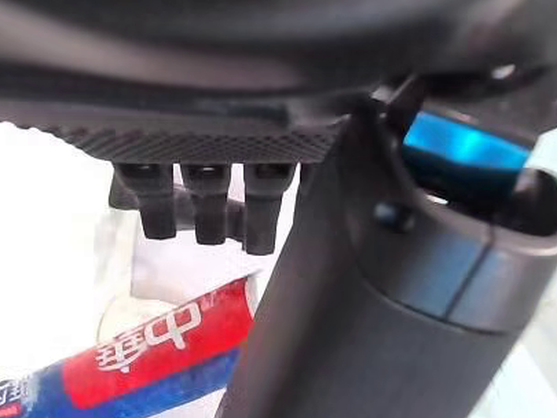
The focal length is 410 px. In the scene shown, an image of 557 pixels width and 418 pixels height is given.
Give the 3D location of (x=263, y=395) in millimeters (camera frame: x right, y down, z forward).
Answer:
(-2, 32, 68)

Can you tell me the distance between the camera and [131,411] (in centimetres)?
14.9

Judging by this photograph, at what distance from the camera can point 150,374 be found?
14.5 centimetres

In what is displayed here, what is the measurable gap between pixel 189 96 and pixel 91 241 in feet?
1.887

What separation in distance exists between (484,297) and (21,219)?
1.677 ft

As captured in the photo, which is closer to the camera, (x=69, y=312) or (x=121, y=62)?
(x=121, y=62)

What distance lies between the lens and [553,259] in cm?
5.2

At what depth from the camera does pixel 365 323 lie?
0.056m

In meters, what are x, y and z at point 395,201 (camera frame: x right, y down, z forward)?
(0.014, -0.001, 0.053)

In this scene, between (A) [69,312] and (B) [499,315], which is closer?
(B) [499,315]

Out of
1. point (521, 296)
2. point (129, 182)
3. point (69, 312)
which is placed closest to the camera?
point (521, 296)

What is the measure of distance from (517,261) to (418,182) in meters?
0.015

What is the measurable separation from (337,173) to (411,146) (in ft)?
0.035

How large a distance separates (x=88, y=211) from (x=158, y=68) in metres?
0.548

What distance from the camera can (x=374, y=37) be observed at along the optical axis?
52mm

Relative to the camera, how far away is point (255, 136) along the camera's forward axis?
2.78 inches

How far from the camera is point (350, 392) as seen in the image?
0.196 ft

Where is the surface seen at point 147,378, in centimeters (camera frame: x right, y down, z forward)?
(-4.8, 6.3, 14.5)

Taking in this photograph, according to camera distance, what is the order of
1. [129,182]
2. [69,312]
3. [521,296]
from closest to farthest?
[521,296] < [129,182] < [69,312]

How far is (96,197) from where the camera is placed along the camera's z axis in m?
0.557

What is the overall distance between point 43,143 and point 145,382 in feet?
1.265

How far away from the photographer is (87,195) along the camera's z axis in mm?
534

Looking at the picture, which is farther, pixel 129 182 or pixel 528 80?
pixel 129 182
